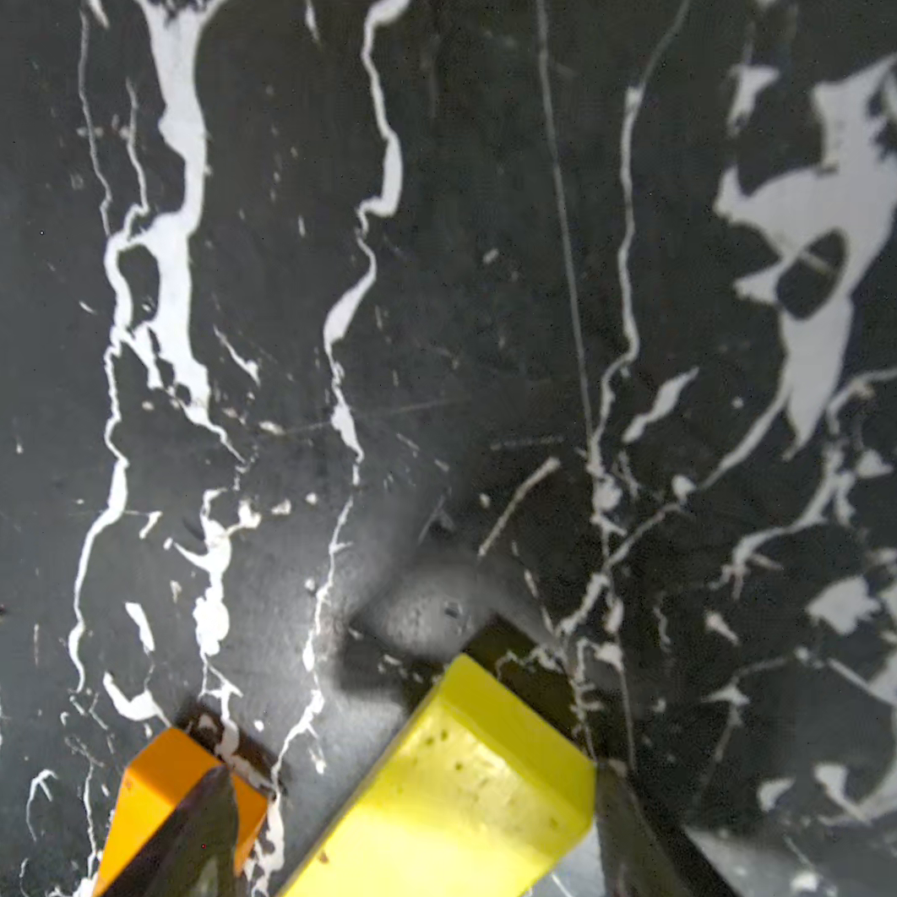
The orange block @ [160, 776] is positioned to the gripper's left.
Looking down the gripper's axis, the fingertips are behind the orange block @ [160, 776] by 0.6 inches.
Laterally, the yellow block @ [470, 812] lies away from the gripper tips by 0.3 inches to the right.
